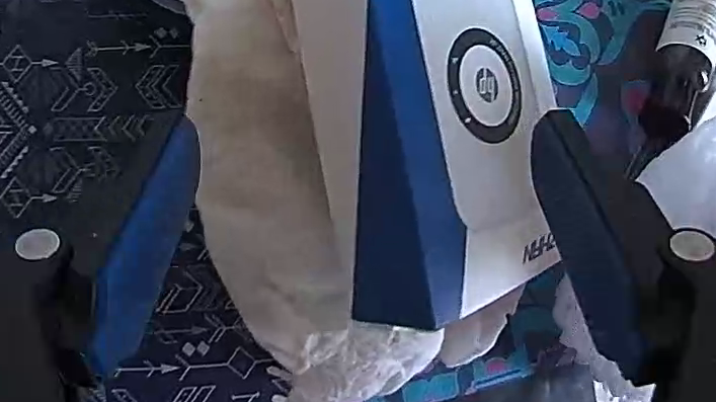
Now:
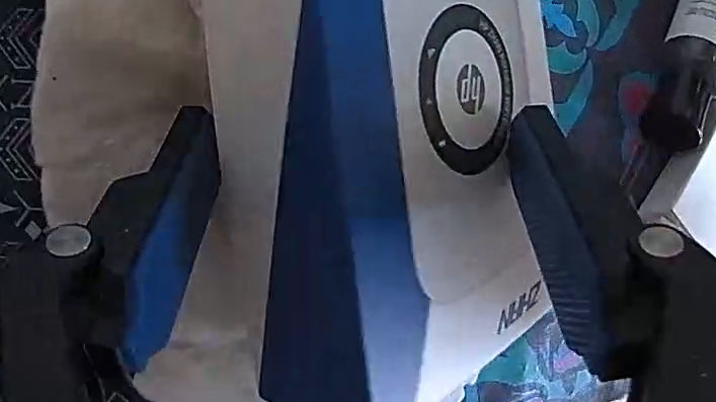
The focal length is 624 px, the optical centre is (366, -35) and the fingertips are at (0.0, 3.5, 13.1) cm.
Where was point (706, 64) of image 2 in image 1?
[689, 65]
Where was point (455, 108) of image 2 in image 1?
[476, 97]
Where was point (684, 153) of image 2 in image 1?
[679, 139]
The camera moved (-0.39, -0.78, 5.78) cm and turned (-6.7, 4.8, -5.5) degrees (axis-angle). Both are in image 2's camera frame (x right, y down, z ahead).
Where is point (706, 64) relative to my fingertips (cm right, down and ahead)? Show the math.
Same point in image 1: (689, 65)
Lens distortion: large, but it mostly cancels out here
Without the rotation = (689, 65) rotated by (6.7, -4.8, 5.5) degrees = (614, 15)
Shift in x = 614 - 706 = -92 px
Pixels from centre = 614 - 366 = 248 px
Depth = (focal length · move right - pixels from centre · move ahead) / shift = (624 · (-0.39) - 248 · 5.78) / (-92) = (-243.36 - 1433.44) / (-92) = -1676.8 / (-92) = 18.2 cm
Right of the camera ≈ 11.2 cm
Down from the camera ≈ 3.3 cm
Offset = (right, down, depth) - fingertips = (11.2, 3.3, 18.2) - (0.0, 3.5, 13.1) = (11.2, -0.2, 5.1) cm
Would the fingertips close on that exact spot? no
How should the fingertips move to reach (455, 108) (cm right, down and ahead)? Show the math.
Same point in image 1: (476, 97)
Lens distortion: small
Without the rotation = (476, 97) rotated by (6.7, -4.8, 5.5) degrees = (412, 29)
Shift in y = 29 - 108 = -79 px
Pixels from centre = 29 - (-35) = 64 px
Depth = (focal length · move down - pixels from centre · move ahead) / shift = (624 · (-0.78) - 64 · 5.78) / (-79) = (-486.72 - 369.92) / (-79) = -856.64 / (-79) = 10.8 cm
Right of the camera = (x - centre x) · depth / focal length = (455 - 366) · 10.8 / 624 = 1.5 cm
Down from the camera = (y - centre y) · depth / focal length = (108 - (-35)) · 10.8 / 624 = 2.5 cm
Offset = (right, down, depth) - fingertips = (1.5, 2.5, 10.8) - (0.0, 3.5, 13.1) = (1.5, -1.0, -2.3) cm
Would the fingertips close on that exact spot? maybe
